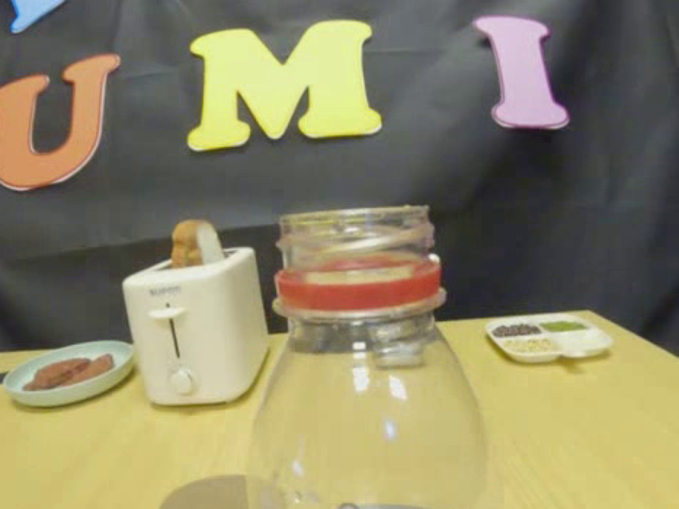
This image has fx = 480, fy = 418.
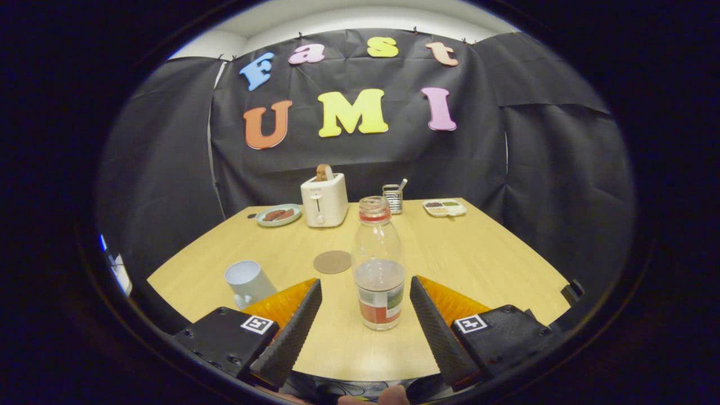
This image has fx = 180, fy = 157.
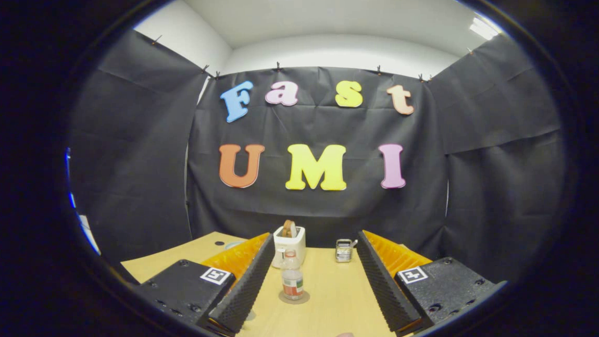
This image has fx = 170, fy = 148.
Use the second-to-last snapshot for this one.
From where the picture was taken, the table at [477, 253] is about forty centimetres away.
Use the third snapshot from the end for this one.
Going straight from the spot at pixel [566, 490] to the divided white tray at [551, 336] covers thirty-two centimetres.
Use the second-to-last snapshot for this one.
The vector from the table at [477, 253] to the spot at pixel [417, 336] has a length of twenty-nine centimetres.
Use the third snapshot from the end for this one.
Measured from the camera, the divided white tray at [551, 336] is fifty-seven centimetres away.
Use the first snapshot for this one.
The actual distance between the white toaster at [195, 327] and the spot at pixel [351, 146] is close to forty-nine centimetres.
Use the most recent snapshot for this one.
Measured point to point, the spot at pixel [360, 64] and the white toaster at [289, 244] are one hundred sixty-two centimetres apart.
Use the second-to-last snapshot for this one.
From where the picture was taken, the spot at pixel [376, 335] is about twenty-three centimetres away.
